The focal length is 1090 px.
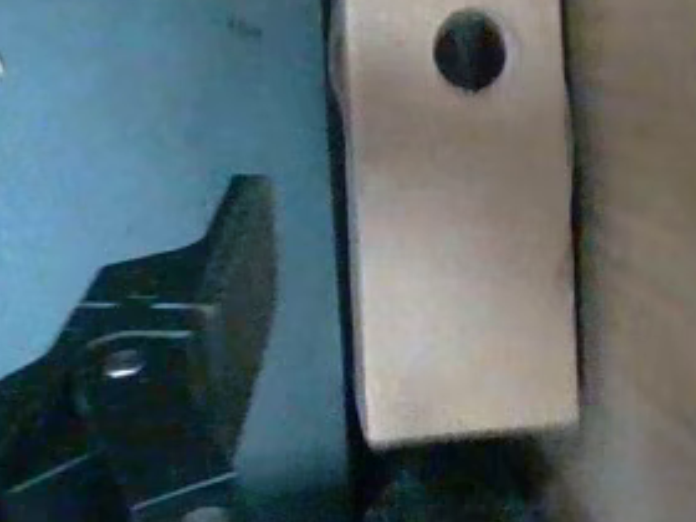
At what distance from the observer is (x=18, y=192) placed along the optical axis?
0.28 metres

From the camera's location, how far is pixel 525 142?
24.0 cm

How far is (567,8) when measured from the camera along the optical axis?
235 millimetres

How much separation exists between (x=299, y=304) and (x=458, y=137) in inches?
3.23

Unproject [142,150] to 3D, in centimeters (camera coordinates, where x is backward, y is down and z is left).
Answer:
(-28.0, -2.8, 5.1)

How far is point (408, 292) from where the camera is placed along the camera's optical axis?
0.24 m

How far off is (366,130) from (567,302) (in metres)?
0.06

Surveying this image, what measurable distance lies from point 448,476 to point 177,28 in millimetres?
144

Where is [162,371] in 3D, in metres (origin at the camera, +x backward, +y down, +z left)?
(-0.112, 0.011, 0.018)

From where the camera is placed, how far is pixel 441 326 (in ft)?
0.81

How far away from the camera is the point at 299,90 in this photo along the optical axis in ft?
0.92

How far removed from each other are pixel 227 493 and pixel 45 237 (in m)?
0.20

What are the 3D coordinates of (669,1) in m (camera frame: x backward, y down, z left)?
(-0.191, -0.048, -0.059)

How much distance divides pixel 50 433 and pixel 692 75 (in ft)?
0.42

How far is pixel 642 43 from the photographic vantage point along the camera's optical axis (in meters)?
0.20

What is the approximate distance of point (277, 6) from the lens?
0.27 meters

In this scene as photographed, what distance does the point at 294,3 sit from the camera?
27.3cm
